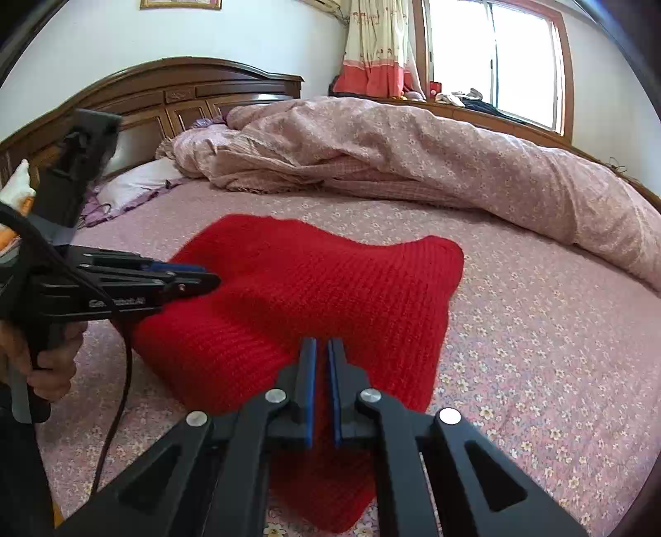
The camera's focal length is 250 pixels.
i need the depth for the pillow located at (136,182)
Around 0.644 metres.
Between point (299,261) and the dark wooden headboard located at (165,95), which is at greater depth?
The dark wooden headboard located at (165,95).
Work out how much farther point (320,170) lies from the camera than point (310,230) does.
Around 0.209 metres.
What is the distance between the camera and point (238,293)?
Around 0.147 metres.
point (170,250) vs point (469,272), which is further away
Point (170,250).
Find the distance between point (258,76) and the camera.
Around 1.262 metres.
